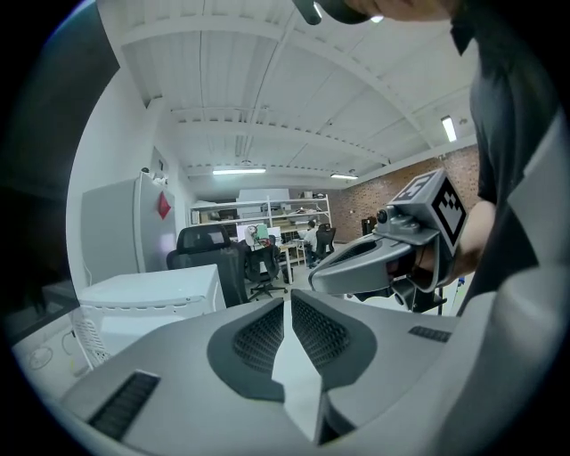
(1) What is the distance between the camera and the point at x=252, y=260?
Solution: 75.1 in, roughly.
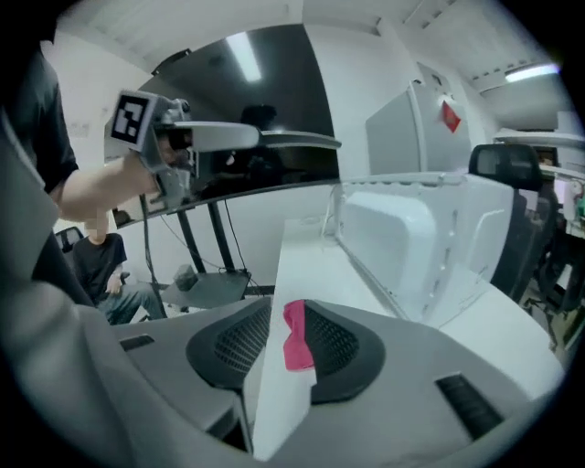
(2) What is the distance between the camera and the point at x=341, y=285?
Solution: 13.1 in, roughly.
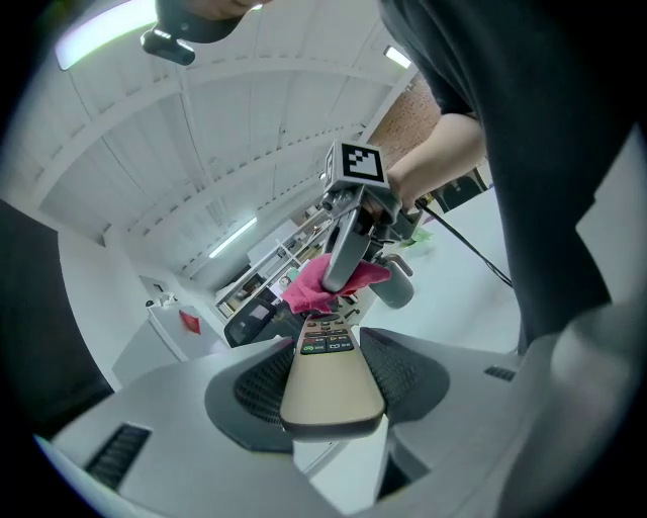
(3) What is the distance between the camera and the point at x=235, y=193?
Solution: 94.6 in, roughly.
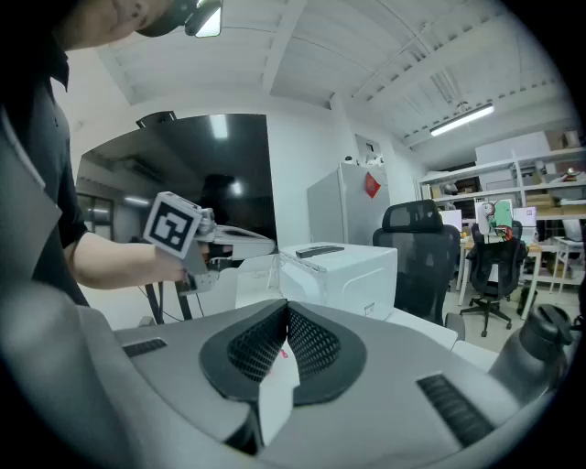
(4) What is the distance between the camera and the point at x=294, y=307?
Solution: 3.7 in, roughly.
